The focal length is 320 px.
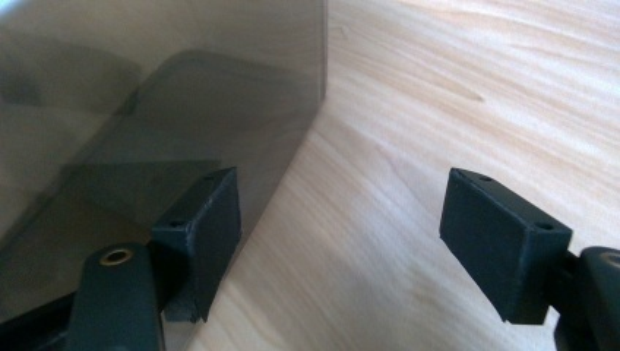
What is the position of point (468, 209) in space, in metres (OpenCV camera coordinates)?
(0.044, 0.010, 0.088)

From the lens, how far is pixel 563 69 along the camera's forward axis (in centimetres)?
17.0

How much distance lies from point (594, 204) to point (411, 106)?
0.090 m

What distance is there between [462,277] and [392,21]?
165 millimetres

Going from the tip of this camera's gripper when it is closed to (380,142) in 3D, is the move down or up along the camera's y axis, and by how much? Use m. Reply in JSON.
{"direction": "up", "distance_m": 0.023}

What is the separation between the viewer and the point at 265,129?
0.582 feet

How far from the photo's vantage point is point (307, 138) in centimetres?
17.1

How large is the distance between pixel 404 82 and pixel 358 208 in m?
0.083

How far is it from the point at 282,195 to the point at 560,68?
164 mm

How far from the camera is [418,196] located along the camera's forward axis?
14.5 cm

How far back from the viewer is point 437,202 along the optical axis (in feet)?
0.468

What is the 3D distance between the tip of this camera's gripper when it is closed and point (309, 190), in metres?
0.043

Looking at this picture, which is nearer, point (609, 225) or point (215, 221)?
point (215, 221)

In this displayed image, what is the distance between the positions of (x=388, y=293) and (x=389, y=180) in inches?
2.03

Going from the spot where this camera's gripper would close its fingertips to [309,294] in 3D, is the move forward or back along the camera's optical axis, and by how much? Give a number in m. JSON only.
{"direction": "forward", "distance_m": 0.018}

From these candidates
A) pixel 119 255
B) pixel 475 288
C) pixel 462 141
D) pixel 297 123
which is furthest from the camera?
pixel 297 123

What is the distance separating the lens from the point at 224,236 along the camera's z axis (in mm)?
87

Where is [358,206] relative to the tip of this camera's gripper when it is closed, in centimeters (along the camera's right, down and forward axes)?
(1.4, 0.8, 3.5)

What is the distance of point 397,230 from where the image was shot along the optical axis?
5.47 inches

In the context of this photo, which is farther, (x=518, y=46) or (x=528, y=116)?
(x=518, y=46)

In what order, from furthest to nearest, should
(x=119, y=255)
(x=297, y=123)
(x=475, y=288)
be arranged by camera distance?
1. (x=297, y=123)
2. (x=475, y=288)
3. (x=119, y=255)

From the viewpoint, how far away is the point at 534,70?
0.172 m

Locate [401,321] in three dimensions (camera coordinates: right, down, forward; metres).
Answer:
(0.035, 0.056, 0.121)

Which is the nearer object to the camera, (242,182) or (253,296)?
(253,296)

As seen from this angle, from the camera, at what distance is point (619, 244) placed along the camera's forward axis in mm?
123

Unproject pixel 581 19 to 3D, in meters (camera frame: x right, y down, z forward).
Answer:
(0.160, -0.091, 0.186)

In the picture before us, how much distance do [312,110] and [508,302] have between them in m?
0.134
